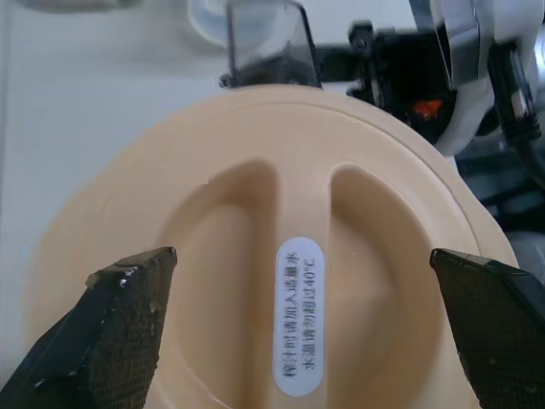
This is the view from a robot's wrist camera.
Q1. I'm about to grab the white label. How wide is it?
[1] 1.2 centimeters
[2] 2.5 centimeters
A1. 1

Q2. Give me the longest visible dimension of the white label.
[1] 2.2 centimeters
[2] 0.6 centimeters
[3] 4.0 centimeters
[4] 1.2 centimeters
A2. 3

